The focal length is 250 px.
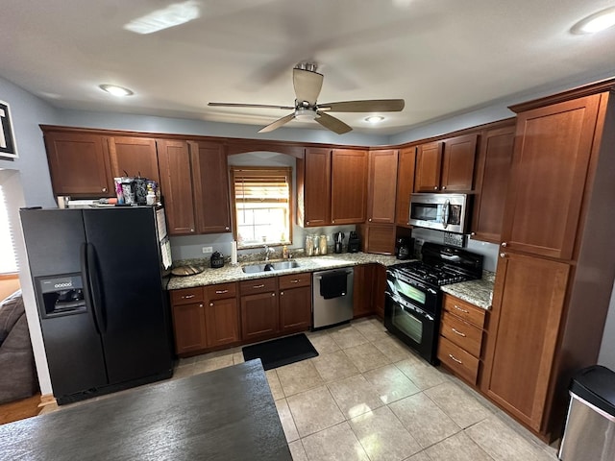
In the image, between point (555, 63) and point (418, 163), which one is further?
point (418, 163)

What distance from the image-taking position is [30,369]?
2354 millimetres

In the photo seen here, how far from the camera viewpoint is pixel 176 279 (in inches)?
110

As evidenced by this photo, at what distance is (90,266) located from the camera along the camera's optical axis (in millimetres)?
2133

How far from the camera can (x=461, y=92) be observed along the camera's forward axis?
2229 mm

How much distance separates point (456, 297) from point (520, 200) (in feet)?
3.32

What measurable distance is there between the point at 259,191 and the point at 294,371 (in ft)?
7.48

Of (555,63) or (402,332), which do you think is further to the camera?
(402,332)

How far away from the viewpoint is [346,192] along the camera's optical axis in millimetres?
3627

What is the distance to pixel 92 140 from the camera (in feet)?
8.25

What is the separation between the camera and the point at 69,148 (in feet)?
8.06

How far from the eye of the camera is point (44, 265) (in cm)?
207

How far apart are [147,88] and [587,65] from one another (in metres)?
3.34

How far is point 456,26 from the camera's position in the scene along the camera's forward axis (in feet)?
4.37

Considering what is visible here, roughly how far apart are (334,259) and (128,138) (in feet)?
9.26

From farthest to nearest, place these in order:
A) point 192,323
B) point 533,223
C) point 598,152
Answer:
point 192,323, point 533,223, point 598,152

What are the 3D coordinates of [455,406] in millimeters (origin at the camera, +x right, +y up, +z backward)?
(1291, -1543, -2188)

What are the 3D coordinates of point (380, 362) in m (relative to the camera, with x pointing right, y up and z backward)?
(0.80, -1.45, -2.75)

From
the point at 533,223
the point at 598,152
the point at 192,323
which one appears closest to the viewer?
the point at 598,152

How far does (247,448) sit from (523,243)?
2.19m

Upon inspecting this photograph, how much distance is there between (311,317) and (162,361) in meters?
1.72

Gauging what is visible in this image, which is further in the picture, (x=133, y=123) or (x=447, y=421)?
(x=133, y=123)

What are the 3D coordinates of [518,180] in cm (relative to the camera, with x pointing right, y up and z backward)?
(158, 38, -188)
